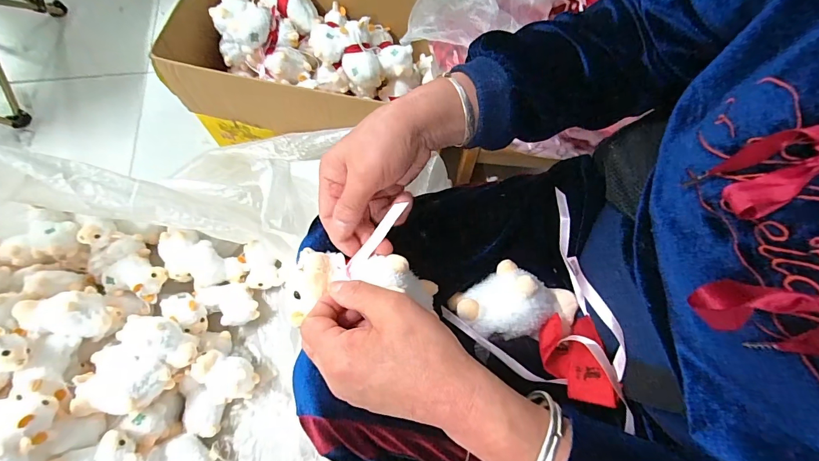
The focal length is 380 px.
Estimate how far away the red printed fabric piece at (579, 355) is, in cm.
33.9
